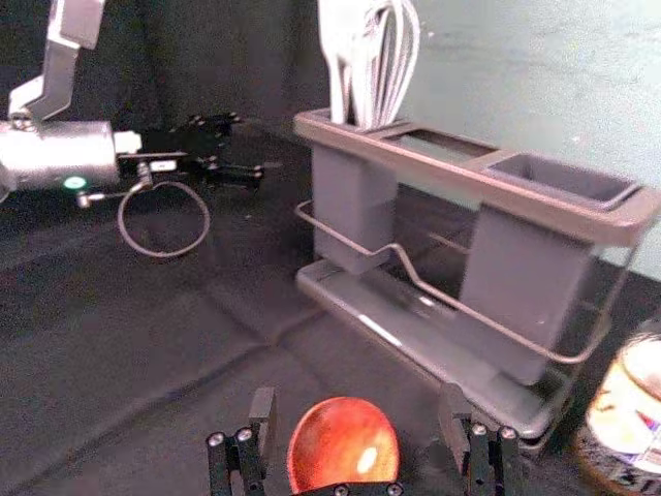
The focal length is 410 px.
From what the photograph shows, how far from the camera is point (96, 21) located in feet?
0.886

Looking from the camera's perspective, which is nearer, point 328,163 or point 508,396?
point 508,396

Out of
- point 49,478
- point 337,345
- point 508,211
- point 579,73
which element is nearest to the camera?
point 508,211

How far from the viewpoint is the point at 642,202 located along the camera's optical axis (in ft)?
0.611

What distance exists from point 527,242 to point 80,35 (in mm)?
313

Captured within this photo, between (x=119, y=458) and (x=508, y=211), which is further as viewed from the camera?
(x=119, y=458)

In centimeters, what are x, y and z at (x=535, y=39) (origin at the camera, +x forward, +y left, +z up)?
(66.8, -34.1, 34.7)

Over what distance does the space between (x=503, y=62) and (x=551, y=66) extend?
3.24 inches

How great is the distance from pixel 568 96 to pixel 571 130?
0.183 feet

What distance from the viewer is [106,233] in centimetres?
47.7

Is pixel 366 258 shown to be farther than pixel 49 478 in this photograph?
Yes

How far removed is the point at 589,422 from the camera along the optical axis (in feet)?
0.754

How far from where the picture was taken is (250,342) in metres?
0.336

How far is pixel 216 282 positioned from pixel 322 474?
222 mm

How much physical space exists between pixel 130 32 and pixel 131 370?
0.635 m

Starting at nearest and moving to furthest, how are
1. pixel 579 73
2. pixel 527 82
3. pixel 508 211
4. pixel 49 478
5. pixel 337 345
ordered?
pixel 508 211 → pixel 49 478 → pixel 337 345 → pixel 579 73 → pixel 527 82

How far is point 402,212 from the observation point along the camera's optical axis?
0.537m

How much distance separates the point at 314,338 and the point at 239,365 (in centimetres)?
6.4

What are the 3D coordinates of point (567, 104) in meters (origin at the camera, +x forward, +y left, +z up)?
(0.667, -0.394, 0.239)

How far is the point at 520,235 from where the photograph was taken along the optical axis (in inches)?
8.41

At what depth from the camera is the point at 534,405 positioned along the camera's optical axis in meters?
0.267

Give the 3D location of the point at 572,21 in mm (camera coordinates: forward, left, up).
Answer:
(622, -375, 352)

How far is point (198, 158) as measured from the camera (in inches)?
15.00
